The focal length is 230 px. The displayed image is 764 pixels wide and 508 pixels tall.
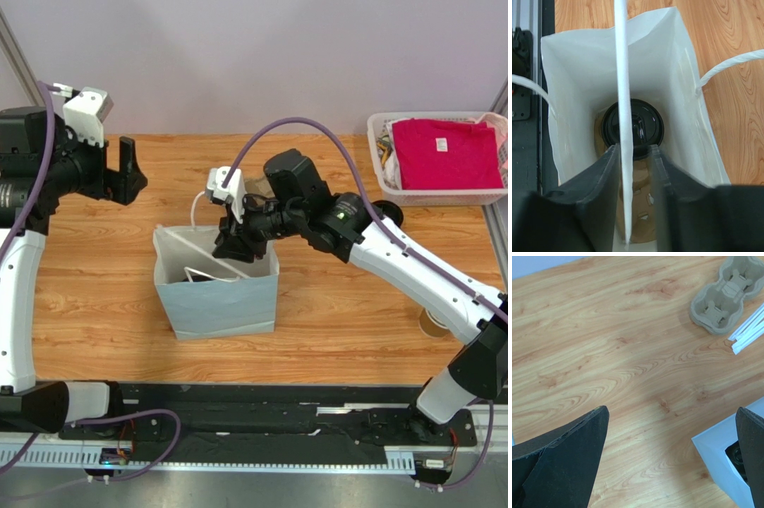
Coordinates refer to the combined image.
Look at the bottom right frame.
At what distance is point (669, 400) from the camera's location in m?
0.51

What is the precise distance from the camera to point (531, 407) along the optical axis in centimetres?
53.4

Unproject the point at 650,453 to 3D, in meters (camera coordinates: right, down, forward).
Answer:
(0.028, 0.153, 0.488)

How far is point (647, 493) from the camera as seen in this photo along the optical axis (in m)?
0.47

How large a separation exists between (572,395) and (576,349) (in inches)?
4.24

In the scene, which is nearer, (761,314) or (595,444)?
(595,444)

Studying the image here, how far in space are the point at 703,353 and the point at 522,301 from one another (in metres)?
0.45

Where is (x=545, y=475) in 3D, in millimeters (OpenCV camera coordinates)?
(-31, 32, 82)

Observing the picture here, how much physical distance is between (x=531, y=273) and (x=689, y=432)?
1.759 feet

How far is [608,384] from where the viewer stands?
526 mm

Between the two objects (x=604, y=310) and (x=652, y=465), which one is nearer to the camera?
(x=652, y=465)

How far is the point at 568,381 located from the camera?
1.761ft

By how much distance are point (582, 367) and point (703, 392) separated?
27.9 cm

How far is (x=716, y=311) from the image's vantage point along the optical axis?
51.6 cm

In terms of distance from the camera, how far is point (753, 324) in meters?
0.52

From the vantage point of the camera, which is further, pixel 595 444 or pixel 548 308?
pixel 548 308

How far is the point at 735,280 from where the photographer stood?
1.723 feet
